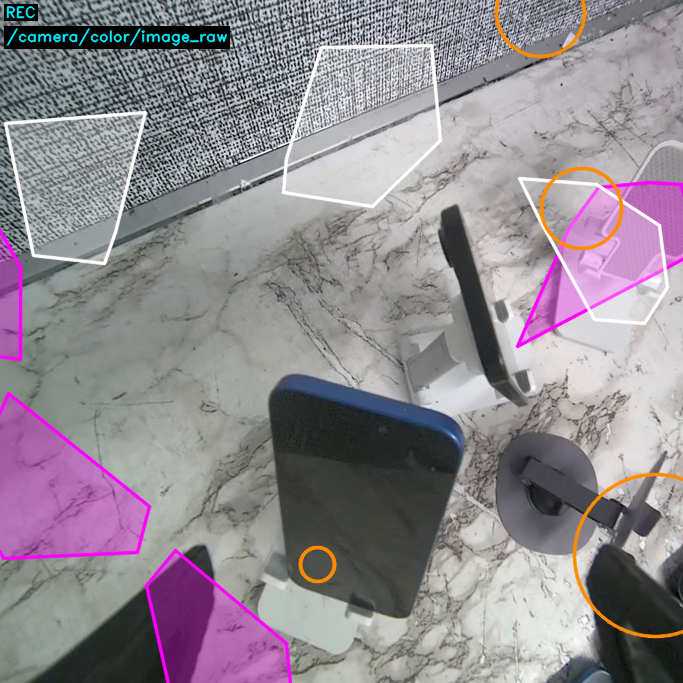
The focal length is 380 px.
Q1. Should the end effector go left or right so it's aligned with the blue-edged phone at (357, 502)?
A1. Confirmed: left.

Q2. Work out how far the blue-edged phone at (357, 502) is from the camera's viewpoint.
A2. Around 15.5 centimetres.

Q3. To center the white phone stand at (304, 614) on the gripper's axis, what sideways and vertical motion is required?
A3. I'd say 6.0 centimetres to the left and 16.8 centimetres down.

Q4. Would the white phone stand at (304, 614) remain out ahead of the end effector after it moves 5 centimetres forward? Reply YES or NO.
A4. YES

